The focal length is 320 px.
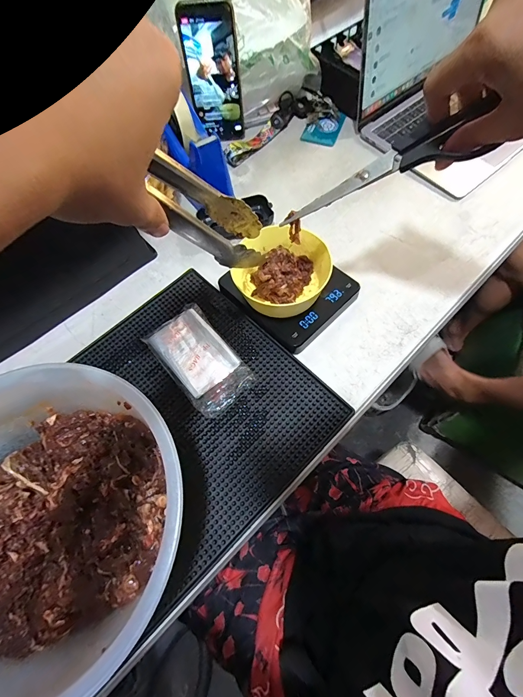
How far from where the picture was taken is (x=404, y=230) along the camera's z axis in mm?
473

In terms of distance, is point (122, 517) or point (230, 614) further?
point (230, 614)

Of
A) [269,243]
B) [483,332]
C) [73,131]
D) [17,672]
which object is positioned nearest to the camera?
[73,131]

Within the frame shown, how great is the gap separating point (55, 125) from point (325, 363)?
0.330 meters

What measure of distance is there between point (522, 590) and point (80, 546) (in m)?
0.356

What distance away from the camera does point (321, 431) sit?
34.8 cm

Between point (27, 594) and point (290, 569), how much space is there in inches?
13.16

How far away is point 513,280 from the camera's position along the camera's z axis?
2.562 ft

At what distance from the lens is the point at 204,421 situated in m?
0.359

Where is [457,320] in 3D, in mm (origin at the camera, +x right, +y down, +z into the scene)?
(627, -88, 1000)

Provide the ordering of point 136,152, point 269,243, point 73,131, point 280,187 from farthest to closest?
point 280,187 > point 269,243 > point 136,152 > point 73,131

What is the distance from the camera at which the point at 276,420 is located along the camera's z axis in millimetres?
359

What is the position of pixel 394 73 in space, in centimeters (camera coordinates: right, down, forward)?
(22.0, -45.1, 53.6)

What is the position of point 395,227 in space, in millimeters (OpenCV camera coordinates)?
(202, -180, 478)

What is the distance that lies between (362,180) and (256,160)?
0.341m

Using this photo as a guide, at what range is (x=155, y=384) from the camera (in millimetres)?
390

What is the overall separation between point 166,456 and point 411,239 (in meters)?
0.441

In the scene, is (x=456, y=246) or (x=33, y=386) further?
(x=456, y=246)

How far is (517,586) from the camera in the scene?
214mm

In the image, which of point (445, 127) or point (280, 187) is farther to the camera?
point (280, 187)

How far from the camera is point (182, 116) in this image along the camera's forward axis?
1.479 feet

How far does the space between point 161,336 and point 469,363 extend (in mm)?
1175

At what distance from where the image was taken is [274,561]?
0.467 metres
